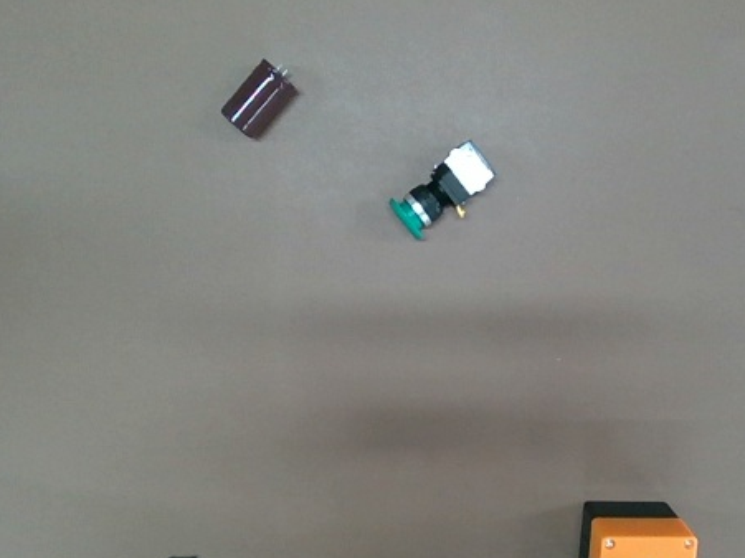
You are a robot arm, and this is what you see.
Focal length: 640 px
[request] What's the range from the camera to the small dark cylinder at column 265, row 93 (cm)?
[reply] 46.7 cm.
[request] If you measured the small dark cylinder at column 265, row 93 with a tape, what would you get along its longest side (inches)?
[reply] 2.1 in.
